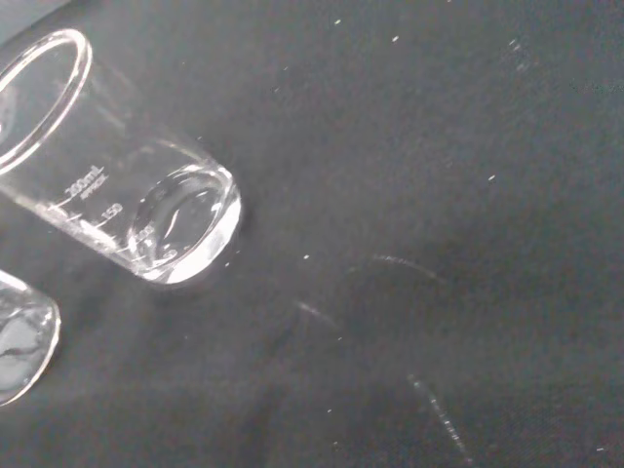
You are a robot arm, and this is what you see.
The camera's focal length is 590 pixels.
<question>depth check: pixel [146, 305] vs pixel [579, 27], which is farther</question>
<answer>pixel [146, 305]</answer>
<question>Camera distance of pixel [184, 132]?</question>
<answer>roughly 13.3 inches</answer>
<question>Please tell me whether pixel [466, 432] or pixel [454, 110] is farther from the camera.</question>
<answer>pixel [454, 110]</answer>
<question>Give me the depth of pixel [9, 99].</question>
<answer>roughly 9.9 inches</answer>
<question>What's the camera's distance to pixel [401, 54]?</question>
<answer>roughly 10.9 inches</answer>
